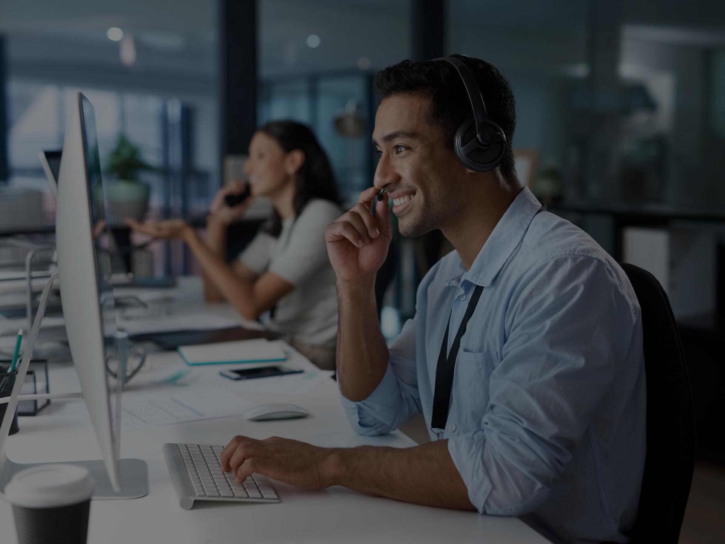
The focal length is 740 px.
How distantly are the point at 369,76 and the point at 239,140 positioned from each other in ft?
12.3

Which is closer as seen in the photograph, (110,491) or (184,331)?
(110,491)

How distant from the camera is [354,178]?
24.6 ft

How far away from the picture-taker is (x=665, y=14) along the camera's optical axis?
4.31 metres

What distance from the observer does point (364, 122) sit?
7.00m

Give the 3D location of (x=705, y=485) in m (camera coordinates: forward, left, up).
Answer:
(2.85, -1.31, -0.82)

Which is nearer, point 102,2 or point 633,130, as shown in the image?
point 633,130

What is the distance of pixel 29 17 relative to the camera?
19.4 ft

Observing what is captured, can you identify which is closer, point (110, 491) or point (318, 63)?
point (110, 491)

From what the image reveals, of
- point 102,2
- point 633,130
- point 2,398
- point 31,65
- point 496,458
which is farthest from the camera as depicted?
point 31,65

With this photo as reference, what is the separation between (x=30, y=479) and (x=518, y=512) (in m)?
0.60

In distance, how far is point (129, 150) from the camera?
316 cm

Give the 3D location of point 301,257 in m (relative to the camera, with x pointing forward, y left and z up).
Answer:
(2.53, 0.21, 0.05)

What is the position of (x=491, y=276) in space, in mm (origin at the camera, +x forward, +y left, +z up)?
(1183, -204, -7)

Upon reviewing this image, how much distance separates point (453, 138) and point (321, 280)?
1434 millimetres

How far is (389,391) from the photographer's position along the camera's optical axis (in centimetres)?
137

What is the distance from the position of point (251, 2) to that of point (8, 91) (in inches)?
242

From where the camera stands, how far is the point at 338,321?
4.69ft

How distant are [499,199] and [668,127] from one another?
3533mm

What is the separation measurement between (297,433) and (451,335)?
0.33 meters

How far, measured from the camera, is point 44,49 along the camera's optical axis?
26.8ft

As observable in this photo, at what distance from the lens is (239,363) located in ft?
6.03

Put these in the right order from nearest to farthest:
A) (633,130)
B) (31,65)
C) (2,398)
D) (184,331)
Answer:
(2,398), (184,331), (633,130), (31,65)
